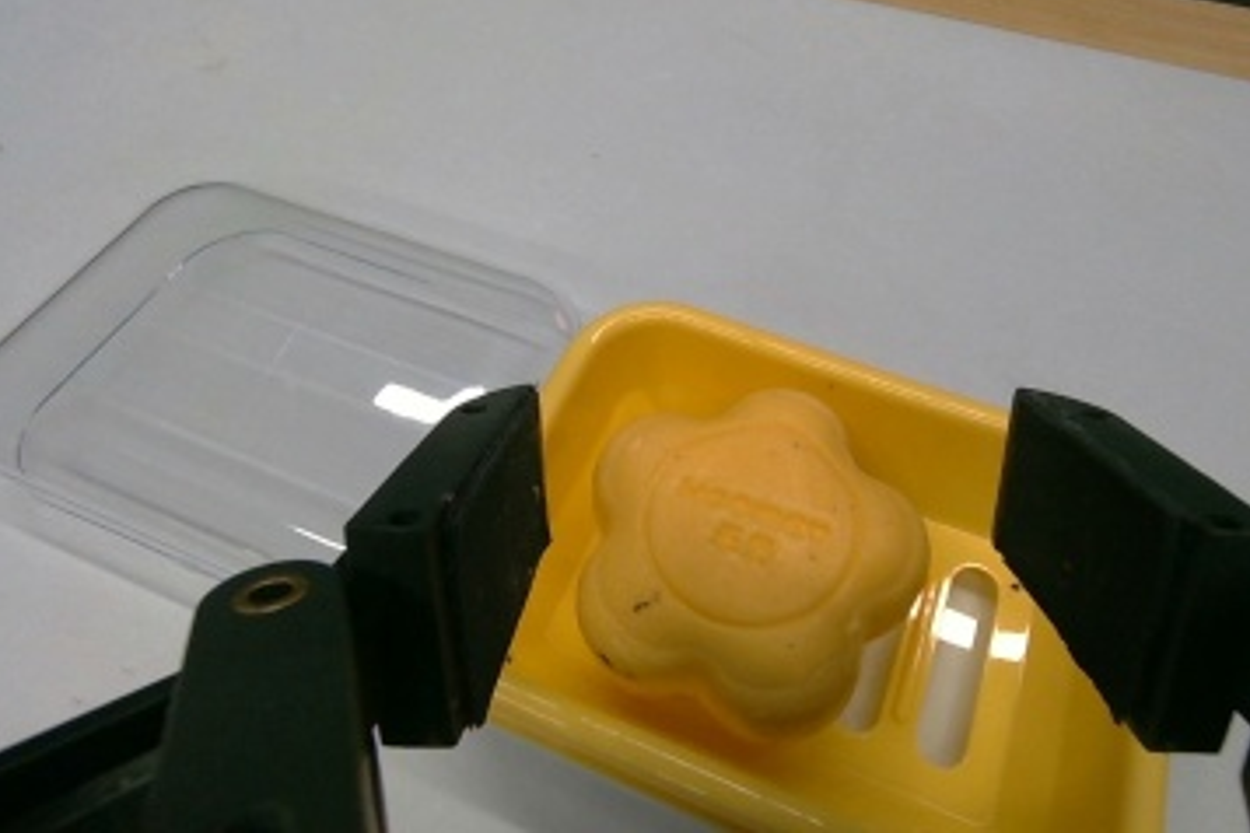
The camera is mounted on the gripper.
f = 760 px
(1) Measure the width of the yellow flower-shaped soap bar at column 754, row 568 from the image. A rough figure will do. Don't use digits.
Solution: Fifty-seven millimetres.
